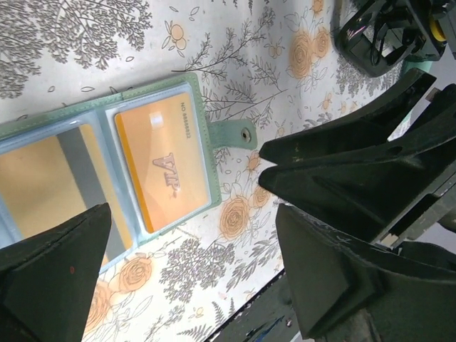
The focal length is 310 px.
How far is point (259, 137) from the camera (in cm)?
28.4
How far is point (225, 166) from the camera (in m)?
0.261
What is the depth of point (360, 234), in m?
0.191
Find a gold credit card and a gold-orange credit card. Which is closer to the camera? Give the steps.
Gold credit card: pixel (50, 176), depth ≈ 15.8 cm
Gold-orange credit card: pixel (161, 142), depth ≈ 19.9 cm
Compare the depths: 15.8 < 19.9
Closer: gold credit card
